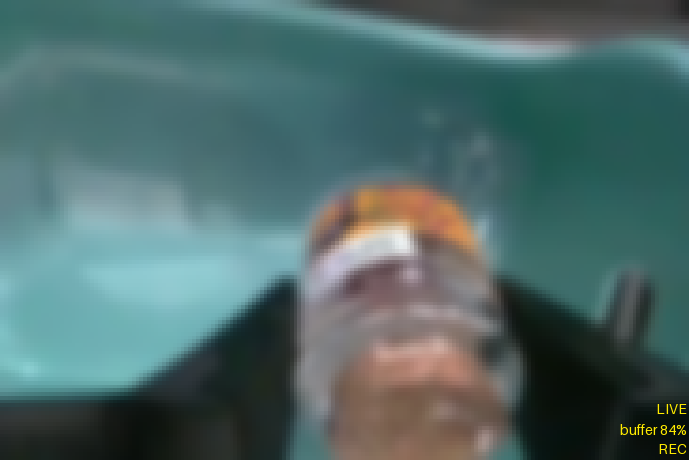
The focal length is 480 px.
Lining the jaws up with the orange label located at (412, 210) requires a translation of 0.001 meters right and 0.023 meters up.
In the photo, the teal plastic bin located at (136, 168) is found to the left of the gripper.
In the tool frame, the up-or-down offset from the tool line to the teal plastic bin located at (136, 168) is 0.014 meters up.
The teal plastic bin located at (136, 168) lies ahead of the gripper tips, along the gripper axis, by 0.059 meters.
